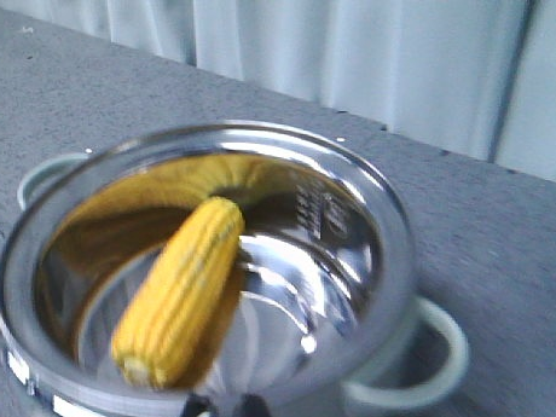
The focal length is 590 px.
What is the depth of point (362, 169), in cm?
36.7
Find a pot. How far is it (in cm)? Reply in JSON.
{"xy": [314, 332], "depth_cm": 40.8}
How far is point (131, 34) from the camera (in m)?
0.79
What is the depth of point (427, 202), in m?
0.54
